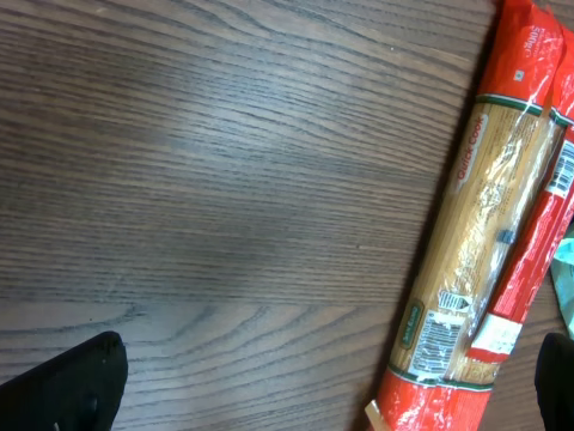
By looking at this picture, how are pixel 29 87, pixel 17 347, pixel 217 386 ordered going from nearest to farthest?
pixel 29 87, pixel 17 347, pixel 217 386

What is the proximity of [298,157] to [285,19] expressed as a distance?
7.0cm

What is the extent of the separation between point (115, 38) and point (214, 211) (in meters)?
0.091

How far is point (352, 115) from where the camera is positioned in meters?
0.219

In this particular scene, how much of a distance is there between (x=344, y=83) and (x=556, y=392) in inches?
7.00

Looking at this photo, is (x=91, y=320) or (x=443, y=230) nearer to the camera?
(x=91, y=320)

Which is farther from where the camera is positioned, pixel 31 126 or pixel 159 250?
pixel 159 250

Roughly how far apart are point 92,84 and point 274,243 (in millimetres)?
117

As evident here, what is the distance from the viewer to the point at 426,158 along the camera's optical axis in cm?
23.8

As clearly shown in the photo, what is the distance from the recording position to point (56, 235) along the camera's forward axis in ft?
0.635

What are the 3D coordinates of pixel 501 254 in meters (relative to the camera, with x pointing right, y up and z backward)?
(0.134, -0.024, -0.230)

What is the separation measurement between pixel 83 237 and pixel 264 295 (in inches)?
3.87

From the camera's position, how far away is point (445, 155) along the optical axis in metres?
0.242

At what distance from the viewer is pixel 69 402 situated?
76 mm

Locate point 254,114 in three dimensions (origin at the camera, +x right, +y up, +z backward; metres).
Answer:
(-0.017, 0.053, -0.205)

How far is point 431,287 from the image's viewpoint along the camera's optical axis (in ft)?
0.777

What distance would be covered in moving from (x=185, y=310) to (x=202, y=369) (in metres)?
0.039

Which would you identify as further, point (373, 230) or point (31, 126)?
point (373, 230)

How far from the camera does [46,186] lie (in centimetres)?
18.8

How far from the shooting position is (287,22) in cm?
19.9

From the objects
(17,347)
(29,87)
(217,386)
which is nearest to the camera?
(29,87)

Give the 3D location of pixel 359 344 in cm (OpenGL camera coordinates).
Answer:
(4.9, -8.6, -25.7)

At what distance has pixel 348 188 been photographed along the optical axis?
229mm
